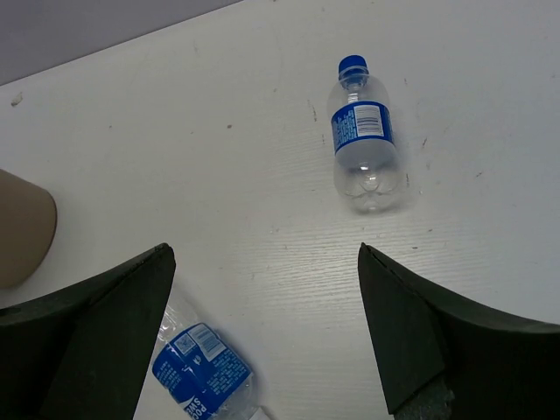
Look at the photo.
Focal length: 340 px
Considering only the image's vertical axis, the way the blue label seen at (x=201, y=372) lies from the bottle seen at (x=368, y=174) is down.
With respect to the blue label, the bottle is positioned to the right in the frame.
